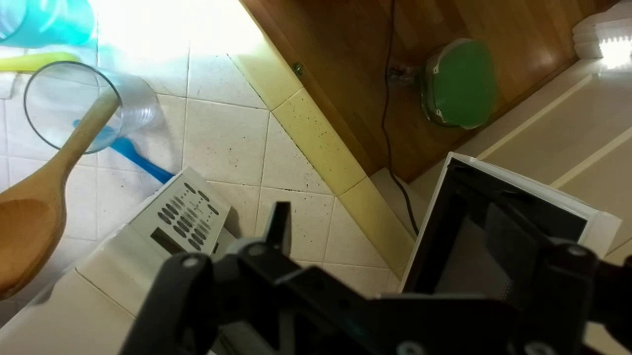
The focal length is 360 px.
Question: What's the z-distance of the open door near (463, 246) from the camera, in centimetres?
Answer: 46.4 cm

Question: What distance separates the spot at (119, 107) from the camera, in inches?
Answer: 14.6 in

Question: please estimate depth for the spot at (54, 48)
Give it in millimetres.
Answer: 441 mm

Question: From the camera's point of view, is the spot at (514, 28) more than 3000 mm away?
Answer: no

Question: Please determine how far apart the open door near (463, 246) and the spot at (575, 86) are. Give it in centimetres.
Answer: 124.0 cm

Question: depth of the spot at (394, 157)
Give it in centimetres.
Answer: 147.0 cm

